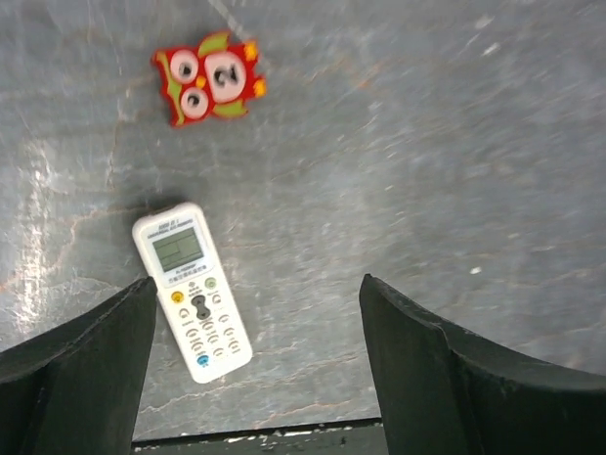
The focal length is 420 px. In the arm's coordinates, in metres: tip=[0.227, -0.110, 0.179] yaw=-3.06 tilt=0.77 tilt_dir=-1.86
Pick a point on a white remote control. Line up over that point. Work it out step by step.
White remote control: pixel (173, 237)
Going straight down, the gripper lands at: (187, 230)
Gap right in the image ≈ -0.010 m
Gap up in the image ≈ -0.004 m
Image right, in the arm's axes = (cos(yaw), sin(yaw)) = (cos(-3.06), sin(-3.06)) = (-0.997, -0.082)
Image up, in the arm's axes = (-sin(yaw), cos(yaw)) = (0.082, -0.997)
Move = gap right × image right + gap up × image up = -0.010 × (-0.997, -0.082) + (-0.004) × (0.082, -0.997) = (0.010, 0.005) m
Target = tip + move = (0.227, -0.110) + (0.010, 0.005) = (0.237, -0.105) m
Distance to move = √(0.010² + 0.005²) = 0.011 m
Lined up to begin with (within 0.02 m)? 0.011 < 0.02, so yes
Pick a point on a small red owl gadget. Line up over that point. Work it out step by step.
Small red owl gadget: pixel (207, 72)
Going straight down, the gripper lands at: (187, 230)
Gap right in the image ≈ 0.016 m
Gap up in the image ≈ 0.104 m
Image right, in the arm's axes = (cos(yaw), sin(yaw)) = (cos(-3.06), sin(-3.06)) = (-0.997, -0.082)
Image up, in the arm's axes = (-sin(yaw), cos(yaw)) = (0.082, -0.997)
Move = gap right × image right + gap up × image up = 0.016 × (-0.997, -0.082) + 0.104 × (0.082, -0.997) = (-0.007, -0.105) m
Target = tip + move = (0.227, -0.110) + (-0.007, -0.105) = (0.220, -0.215) m
Distance to move = √((-0.007)² + (-0.105)²) = 0.105 m
Lined up to begin with (within 0.02 m)? 0.105 ≥ 0.02, so no
